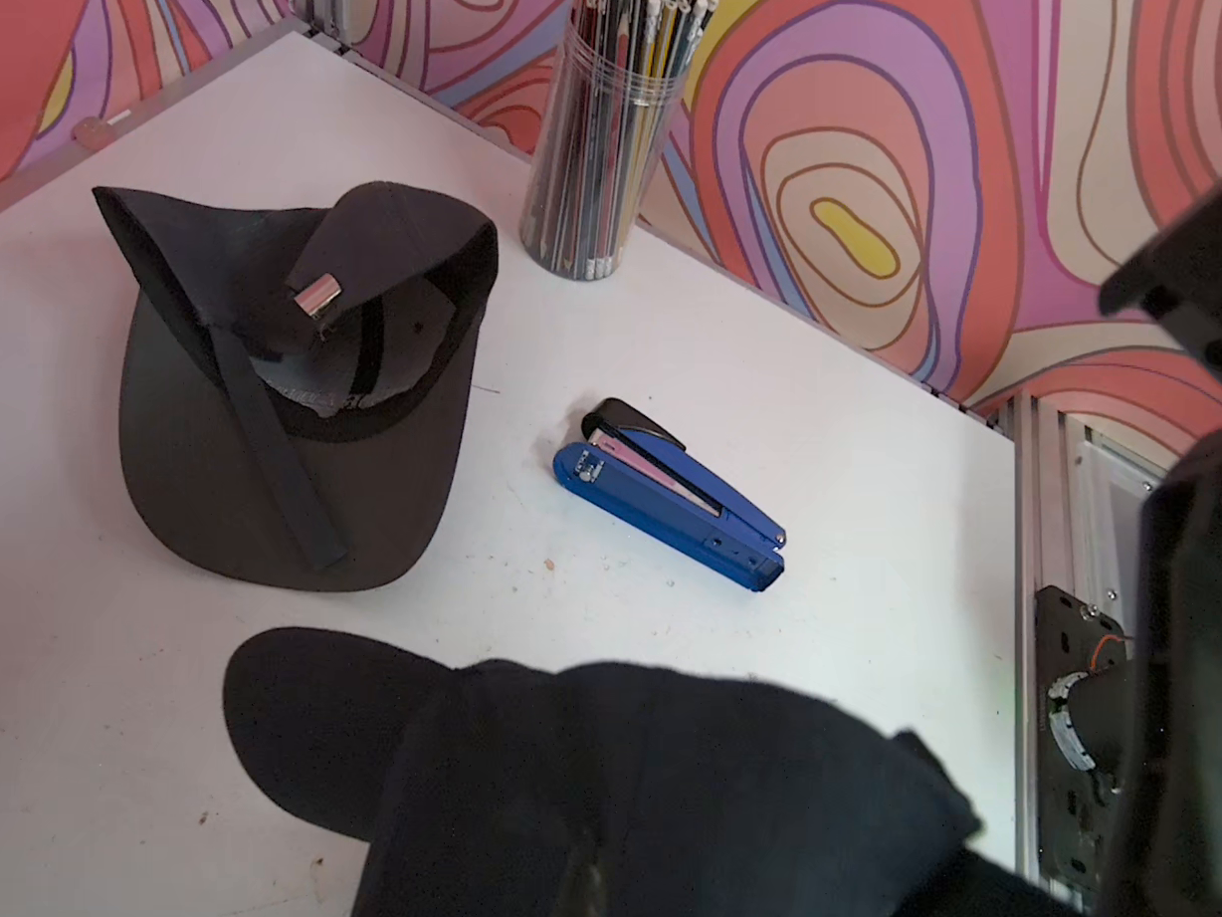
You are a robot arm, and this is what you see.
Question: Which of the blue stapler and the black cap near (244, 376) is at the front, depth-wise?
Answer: the black cap

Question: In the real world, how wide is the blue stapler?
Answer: about 5.1 cm

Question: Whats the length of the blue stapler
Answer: about 14.4 cm

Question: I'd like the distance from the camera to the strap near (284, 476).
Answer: about 34.8 cm

